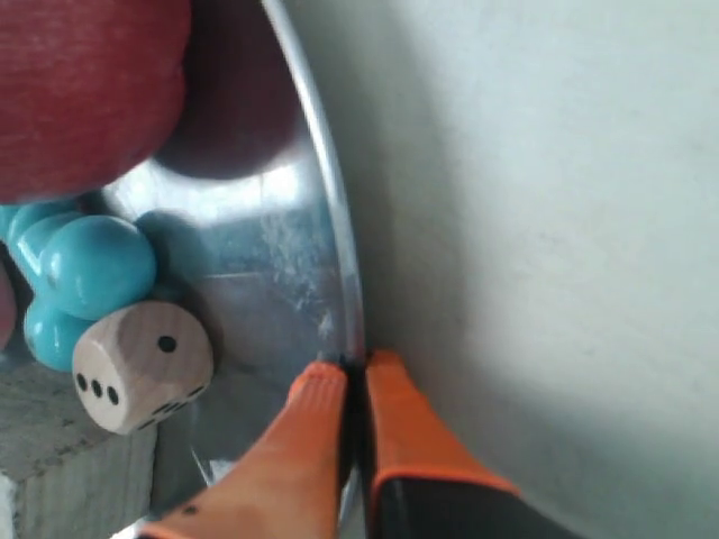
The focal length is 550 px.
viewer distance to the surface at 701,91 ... 8 cm
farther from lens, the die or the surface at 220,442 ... the surface at 220,442
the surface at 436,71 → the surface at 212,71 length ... 5 cm
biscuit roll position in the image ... not in the image
